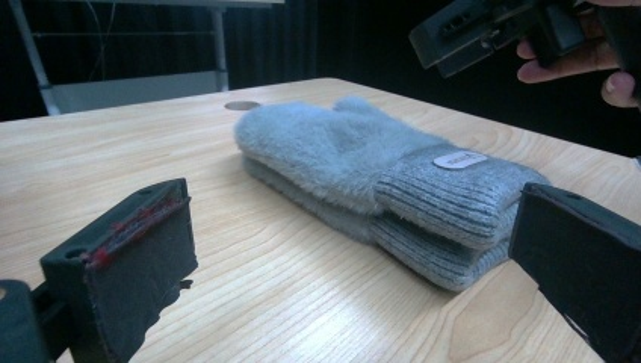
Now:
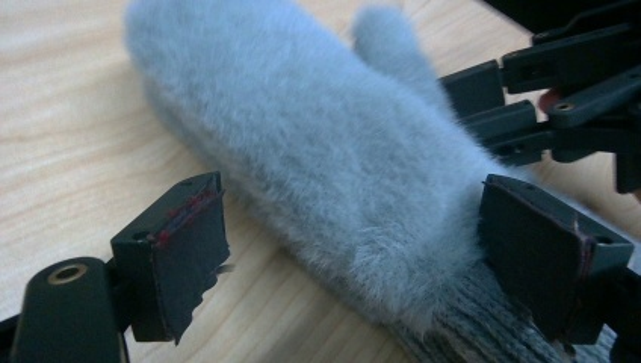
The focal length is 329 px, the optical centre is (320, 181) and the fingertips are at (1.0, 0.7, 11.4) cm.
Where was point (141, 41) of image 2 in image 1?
[241, 132]
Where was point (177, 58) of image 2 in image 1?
[254, 132]
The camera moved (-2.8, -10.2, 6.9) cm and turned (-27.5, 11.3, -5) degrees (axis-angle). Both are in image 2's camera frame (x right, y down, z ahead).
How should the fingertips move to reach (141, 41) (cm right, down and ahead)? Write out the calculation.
Same point in image 1: (241, 132)
Lens distortion: small
Without the rotation = (241, 132) rotated by (27.5, -11.3, 5) degrees = (152, -85)
Shift in y = -85 - 41 = -126 px
Pixels from centre = -85 - 181 = -266 px
Depth = (focal length * move down - pixels from centre * move ahead) / shift = (329 * (-10.2) - (-266) * 6.9) / (-126) = (-3355.8 - (-1835.4)) / (-126) = -1520.4 / (-126) = 12.1 cm
Right of the camera = (x - centre x) * depth / focal length = (141 - 320) * 12.1 / 329 = -6.6 cm
Down from the camera = (y - centre y) * depth / focal length = (41 - 181) * 12.1 / 329 = -5.1 cm
Offset = (right, down, depth) - fingertips = (-6.6, -5.1, 12.1) - (1.0, 0.7, 11.4) = (-7.6, -5.8, 0.7) cm
If I closed now, would that point be between the fingertips? no
